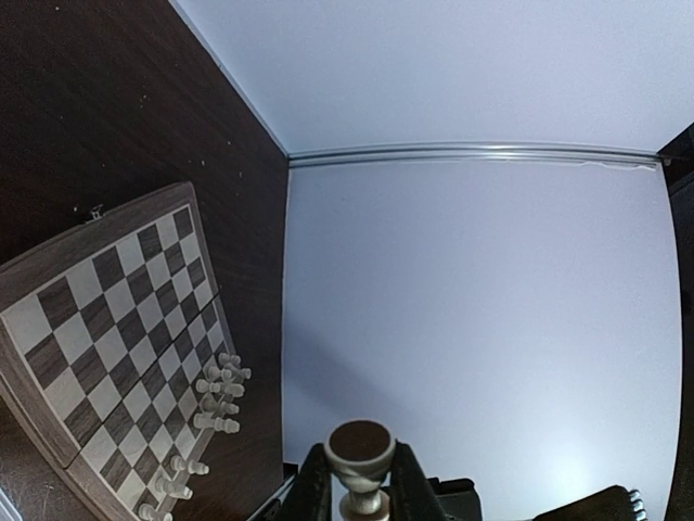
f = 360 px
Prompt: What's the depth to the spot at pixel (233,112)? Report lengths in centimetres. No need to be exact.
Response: Approximately 52 centimetres.

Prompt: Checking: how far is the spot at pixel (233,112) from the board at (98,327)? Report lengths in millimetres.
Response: Approximately 410 millimetres.

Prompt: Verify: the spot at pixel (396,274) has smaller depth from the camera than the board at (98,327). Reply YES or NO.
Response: NO.

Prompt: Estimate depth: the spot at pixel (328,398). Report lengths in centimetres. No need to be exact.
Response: Approximately 74 centimetres.

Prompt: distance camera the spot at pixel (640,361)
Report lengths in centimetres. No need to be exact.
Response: Approximately 64 centimetres.

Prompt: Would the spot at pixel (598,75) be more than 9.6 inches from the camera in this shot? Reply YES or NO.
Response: YES.

